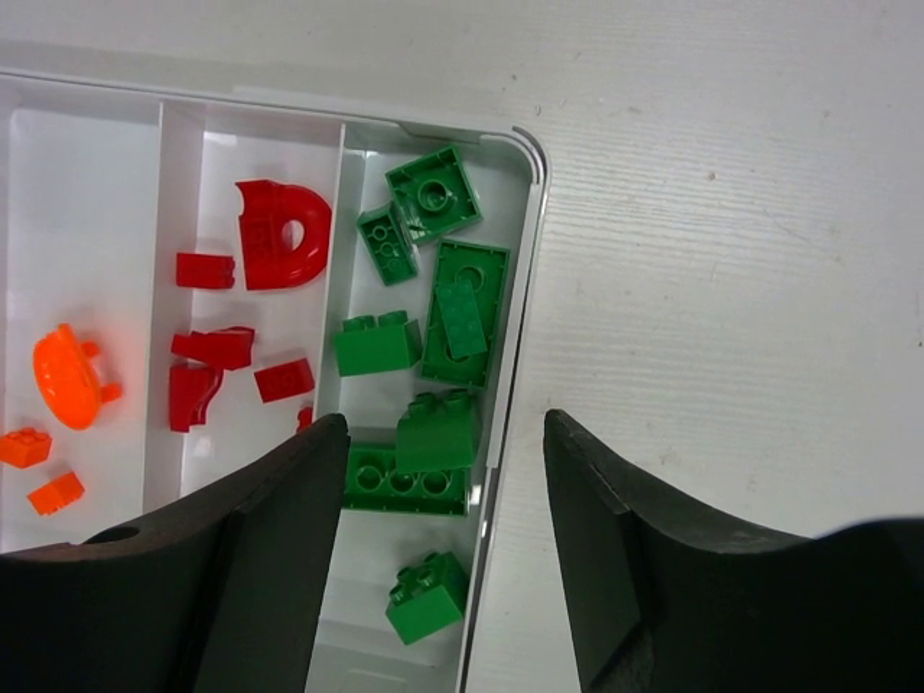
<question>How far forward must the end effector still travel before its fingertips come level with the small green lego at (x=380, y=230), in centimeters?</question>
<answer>about 12 cm</answer>
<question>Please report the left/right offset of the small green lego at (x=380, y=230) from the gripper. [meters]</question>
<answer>0.03 m left</answer>
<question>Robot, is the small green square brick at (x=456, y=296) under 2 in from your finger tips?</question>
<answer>no</answer>
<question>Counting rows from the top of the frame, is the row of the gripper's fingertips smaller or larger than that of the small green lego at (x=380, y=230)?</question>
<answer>larger</answer>
